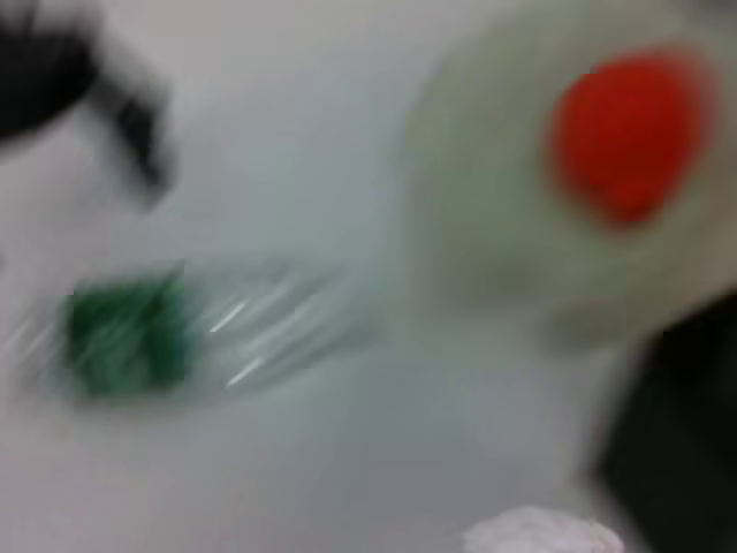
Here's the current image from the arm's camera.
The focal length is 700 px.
### Calculate the distance from the bottle seen at (x=173, y=334) to the spot at (x=182, y=36).
About 29.6 centimetres.

### Is the spot at (x=568, y=531) nearer the camera than the spot at (x=560, y=166), or is it the reverse?
The spot at (x=568, y=531).

### Distance, the spot at (x=7, y=409) to the spot at (x=379, y=319)?
About 21.0 centimetres.

